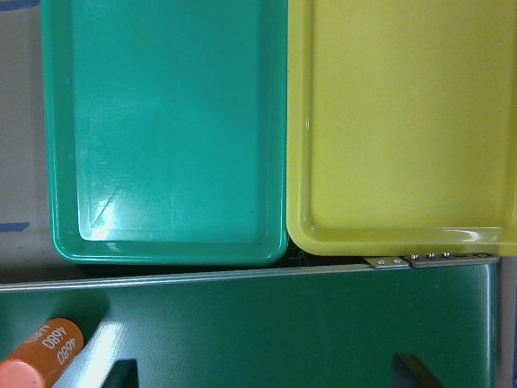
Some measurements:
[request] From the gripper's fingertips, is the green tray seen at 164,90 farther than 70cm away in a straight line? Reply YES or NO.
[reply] NO.
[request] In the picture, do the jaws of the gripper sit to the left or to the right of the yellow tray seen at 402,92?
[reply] left
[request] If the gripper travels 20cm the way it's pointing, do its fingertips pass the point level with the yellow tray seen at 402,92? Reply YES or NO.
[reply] NO.
